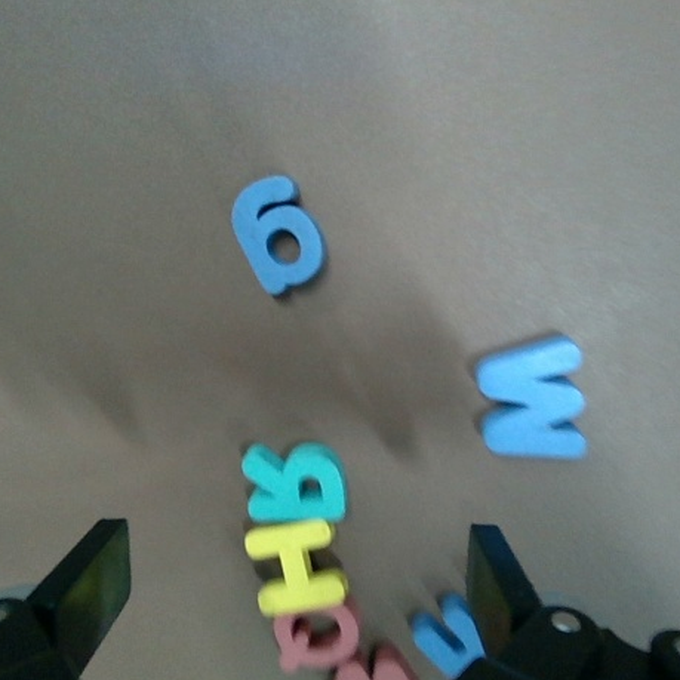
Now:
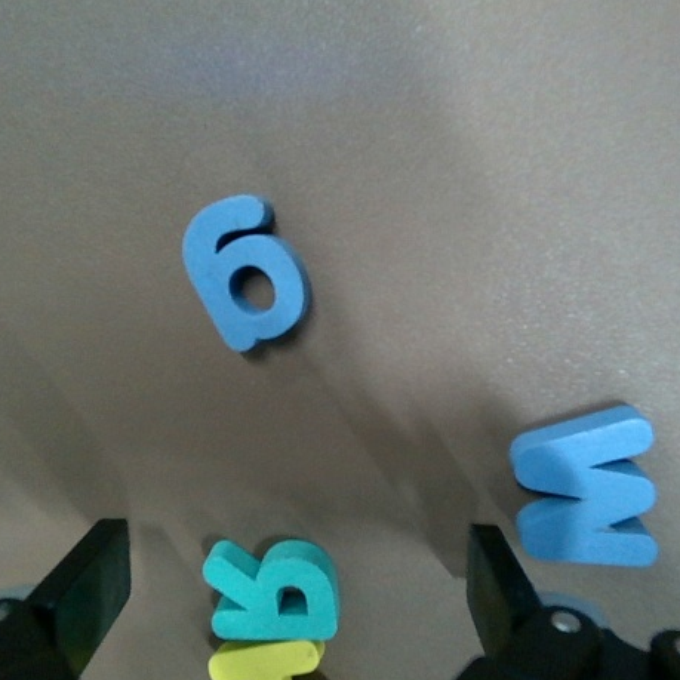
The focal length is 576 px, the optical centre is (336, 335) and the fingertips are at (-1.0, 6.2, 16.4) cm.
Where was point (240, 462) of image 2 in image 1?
[270, 381]
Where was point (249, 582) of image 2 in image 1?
[277, 476]
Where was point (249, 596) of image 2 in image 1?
[277, 486]
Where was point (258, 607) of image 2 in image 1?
[284, 495]
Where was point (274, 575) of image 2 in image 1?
[296, 470]
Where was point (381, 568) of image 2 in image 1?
[377, 462]
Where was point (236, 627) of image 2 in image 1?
[266, 511]
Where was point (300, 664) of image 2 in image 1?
[316, 539]
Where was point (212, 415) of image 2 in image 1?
[249, 344]
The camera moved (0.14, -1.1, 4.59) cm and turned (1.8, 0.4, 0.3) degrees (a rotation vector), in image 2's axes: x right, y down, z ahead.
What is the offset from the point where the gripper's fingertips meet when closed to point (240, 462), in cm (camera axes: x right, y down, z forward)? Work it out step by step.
Match in image 1: (270, 381)
Lens distortion: small
With the camera's turn undone = (270, 381) rotated by (-1.8, -0.4, -0.3) degrees = (266, 400)
Disparity in y = 400 − 462 = -62 px
Pixels from centre = 400 − 335 = 65 px
Depth = (focal length × move down − pixels from centre × move ahead) ÷ disparity = (576 × (-1.1) − 65 × 4.59) ÷ (-62) = (-633.6 − 298.35) ÷ (-62) = -931.95 ÷ (-62) = 15.0 cm
Right of the camera = (x − centre x) × depth ÷ focal length = (240 − 336) × 15.0 ÷ 576 = -2.5 cm
Down from the camera = (y − centre y) × depth ÷ focal length = (462 − 335) × 15.0 ÷ 576 = 3.3 cm
From the fingertips = (right, down, depth) − fingertips = (-2.5, 3.3, 15.0) − (-1.0, 6.2, 16.4) = (-1.5, -2.9, -1.4) cm
Would the fingertips close on that exact spot? no
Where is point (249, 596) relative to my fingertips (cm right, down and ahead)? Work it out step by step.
Match in image 1: (277, 486)
Lens distortion: small
With the camera's turn undone = (277, 486) rotated by (-1.8, -0.4, -0.3) degrees = (273, 506)
Disparity in y = 506 − 596 = -90 px
Pixels from centre = 506 − 335 = 171 px
Depth = (focal length × move down − pixels from centre × move ahead) ÷ disparity = (576 × (-1.1) − 171 × 4.59) ÷ (-90) = (-633.6 − 784.89) ÷ (-90) = -1418.49 ÷ (-90) = 15.8 cm
Right of the camera = (x − centre x) × depth ÷ focal length = (249 − 336) × 15.8 ÷ 576 = -2.4 cm
Down from the camera = (y − centre y) × depth ÷ focal length = (596 − 335) × 15.8 ÷ 576 = 7.2 cm
From the fingertips = (right, down, depth) − fingertips = (-2.4, 7.2, 15.8) − (-1.0, 6.2, 16.4) = (-1.4, 1.0, -0.6) cm
Would the fingertips close on that exact spot? yes
